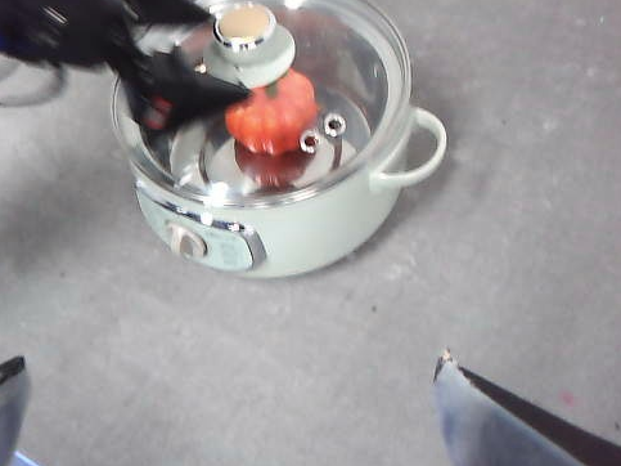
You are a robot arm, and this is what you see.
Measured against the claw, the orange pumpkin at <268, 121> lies right.
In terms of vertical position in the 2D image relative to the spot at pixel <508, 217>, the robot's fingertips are further down.
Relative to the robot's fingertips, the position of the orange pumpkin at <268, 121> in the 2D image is higher.
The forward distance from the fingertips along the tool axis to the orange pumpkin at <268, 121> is 15.4 inches.
